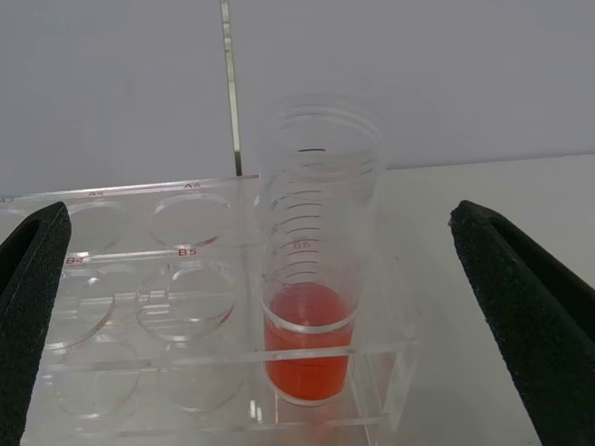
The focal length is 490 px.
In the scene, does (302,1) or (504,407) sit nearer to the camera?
(504,407)

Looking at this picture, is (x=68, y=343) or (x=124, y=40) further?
(x=124, y=40)

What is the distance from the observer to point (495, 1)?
0.867 feet

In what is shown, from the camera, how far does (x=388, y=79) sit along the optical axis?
0.930 ft

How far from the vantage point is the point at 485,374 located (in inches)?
8.74

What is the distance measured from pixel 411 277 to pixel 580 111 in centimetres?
15.1

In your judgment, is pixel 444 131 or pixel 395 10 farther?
pixel 444 131

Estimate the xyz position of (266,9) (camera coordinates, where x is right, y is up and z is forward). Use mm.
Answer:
(-16, 109, 248)

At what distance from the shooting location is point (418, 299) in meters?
0.26

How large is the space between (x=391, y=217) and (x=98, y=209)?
18.0 centimetres

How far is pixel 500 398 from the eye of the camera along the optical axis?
0.21 metres

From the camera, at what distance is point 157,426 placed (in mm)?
192

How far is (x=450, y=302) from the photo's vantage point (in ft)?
0.83

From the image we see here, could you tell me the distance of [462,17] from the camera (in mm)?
267

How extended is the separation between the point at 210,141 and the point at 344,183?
8.6 cm

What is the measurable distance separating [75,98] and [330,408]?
0.21 meters

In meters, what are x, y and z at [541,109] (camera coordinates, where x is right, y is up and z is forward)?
(0.142, 0.067, 0.311)
